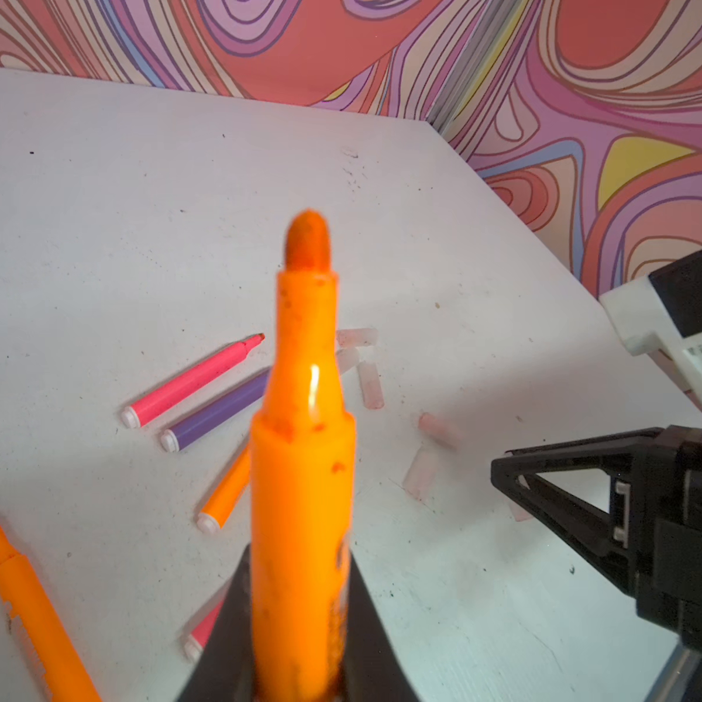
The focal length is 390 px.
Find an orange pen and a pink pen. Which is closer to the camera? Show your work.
Orange pen: at (64, 676), depth ≈ 17.4 cm
Pink pen: at (192, 378), depth ≈ 27.5 cm
Compare the depths: 17.4 < 27.5
Closer: orange pen
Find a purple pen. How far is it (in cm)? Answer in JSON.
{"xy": [177, 437], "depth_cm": 24.7}
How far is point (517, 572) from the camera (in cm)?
29.1
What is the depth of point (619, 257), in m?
0.598
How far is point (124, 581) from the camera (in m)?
0.209
